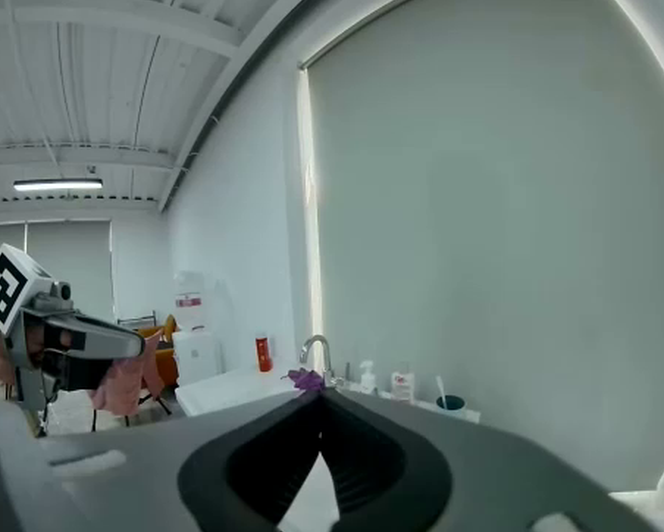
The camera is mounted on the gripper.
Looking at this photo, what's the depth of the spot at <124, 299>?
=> Looks like 3138mm.
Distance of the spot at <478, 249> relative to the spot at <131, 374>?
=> Close to 2213mm.
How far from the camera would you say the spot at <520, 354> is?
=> Depth: 540mm.
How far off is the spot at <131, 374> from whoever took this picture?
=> The depth is 1193mm.
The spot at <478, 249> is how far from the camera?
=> Approximately 640mm.
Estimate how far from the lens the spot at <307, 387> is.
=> It's 805mm away.
